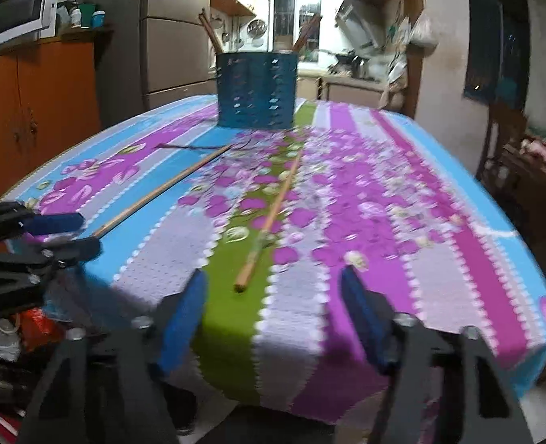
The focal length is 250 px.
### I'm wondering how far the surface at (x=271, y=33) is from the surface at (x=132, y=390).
3946 millimetres

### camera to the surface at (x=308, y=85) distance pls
2758 millimetres

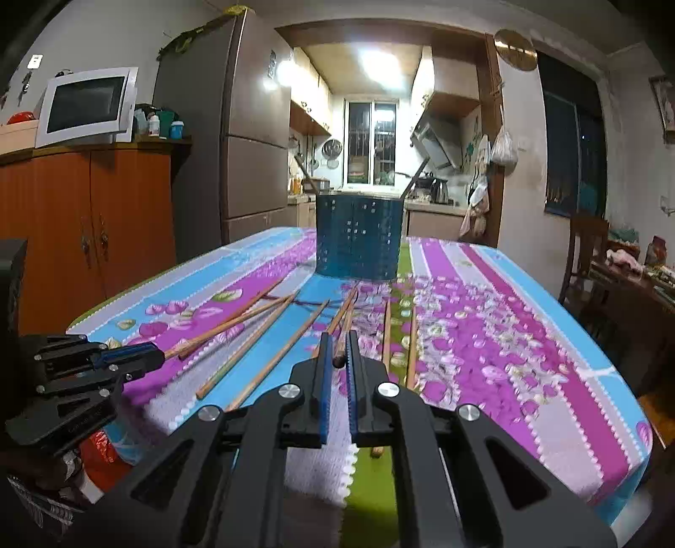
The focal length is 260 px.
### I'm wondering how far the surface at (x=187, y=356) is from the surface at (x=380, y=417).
234 millimetres

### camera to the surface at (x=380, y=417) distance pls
71 millimetres

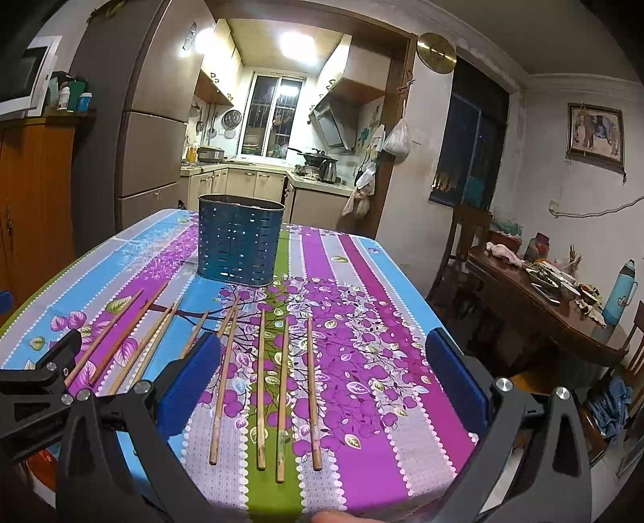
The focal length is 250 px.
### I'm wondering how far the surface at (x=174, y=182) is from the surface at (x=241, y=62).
2619 millimetres

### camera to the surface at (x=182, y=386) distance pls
73 millimetres

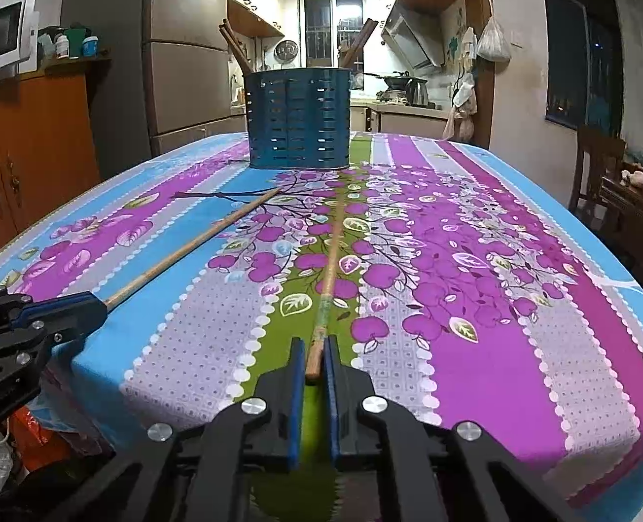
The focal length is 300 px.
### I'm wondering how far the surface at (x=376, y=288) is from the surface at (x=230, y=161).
388 millimetres

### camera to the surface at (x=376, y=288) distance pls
175 millimetres

